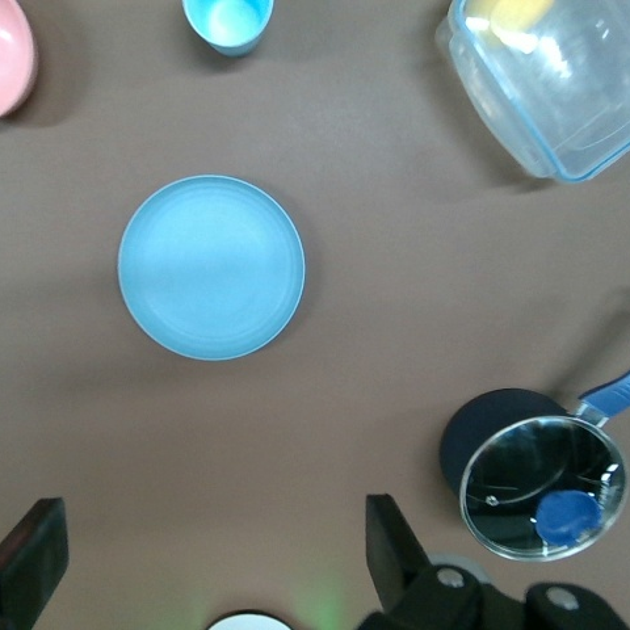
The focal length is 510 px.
Measured left/right from the fingertips, the blue plate seen at (211, 265) sits 29 millimeters to the left.
In the wrist camera frame, the gripper points at the blue plate seen at (211, 265) by going up.
The remaining forward travel before the fingers are even with the blue plate seen at (211, 265) is 409 millimeters.
